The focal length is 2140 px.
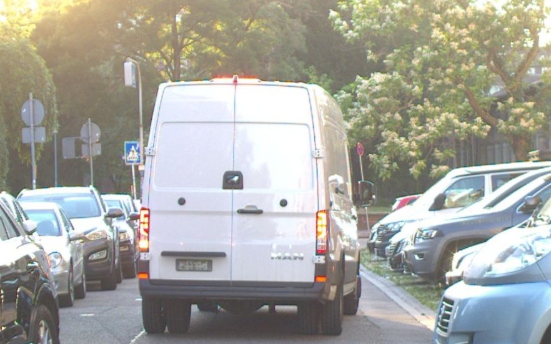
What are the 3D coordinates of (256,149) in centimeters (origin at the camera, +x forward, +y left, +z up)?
(2108, 19, 22)

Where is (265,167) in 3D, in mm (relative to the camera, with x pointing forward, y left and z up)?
(21046, 93, 51)

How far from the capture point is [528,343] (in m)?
13.0

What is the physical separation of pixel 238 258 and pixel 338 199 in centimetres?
114

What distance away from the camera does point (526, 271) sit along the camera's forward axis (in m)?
13.1

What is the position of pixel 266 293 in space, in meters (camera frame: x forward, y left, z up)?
(21.06, 0.09, -1.18)

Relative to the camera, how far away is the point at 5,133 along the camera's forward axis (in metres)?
55.7

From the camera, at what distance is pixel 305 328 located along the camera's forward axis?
2214 cm

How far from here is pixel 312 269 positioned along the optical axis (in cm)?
2099

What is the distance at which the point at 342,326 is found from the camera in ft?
72.3

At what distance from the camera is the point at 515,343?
13.0m

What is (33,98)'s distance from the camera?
57.2 m

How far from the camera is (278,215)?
2102 cm
